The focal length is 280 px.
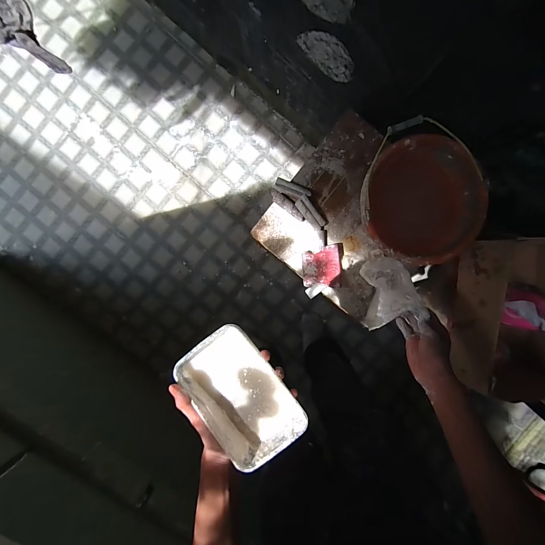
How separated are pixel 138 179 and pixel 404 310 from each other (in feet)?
3.836

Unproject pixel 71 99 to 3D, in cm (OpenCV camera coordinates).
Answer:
(-80.5, -69.4, 118.2)

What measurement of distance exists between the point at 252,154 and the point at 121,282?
78.4 centimetres

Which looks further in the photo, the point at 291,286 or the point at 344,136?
the point at 291,286

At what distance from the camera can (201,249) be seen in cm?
121.5

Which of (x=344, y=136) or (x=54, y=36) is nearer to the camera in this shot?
(x=344, y=136)

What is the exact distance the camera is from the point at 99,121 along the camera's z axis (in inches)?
46.58

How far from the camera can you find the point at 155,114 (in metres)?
1.189

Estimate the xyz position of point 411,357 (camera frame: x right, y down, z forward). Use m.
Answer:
(0.246, 0.151, 0.467)

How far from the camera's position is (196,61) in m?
1.165

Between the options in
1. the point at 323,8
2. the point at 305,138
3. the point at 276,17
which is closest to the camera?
the point at 323,8

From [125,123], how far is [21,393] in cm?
102.8

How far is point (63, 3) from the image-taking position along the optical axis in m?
1.153

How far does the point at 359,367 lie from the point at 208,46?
1.443m

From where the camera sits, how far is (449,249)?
23.87 inches

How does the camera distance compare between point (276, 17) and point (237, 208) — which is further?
point (237, 208)

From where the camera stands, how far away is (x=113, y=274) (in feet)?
4.011

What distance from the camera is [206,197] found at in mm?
1208

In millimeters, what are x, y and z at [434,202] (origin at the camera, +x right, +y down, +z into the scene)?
(378, -161, 626)

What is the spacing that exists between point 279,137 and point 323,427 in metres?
1.086

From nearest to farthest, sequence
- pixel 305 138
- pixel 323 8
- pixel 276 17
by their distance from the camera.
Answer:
pixel 323 8 → pixel 276 17 → pixel 305 138

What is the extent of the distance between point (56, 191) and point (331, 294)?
3.968 feet

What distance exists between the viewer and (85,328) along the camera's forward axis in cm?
118.6
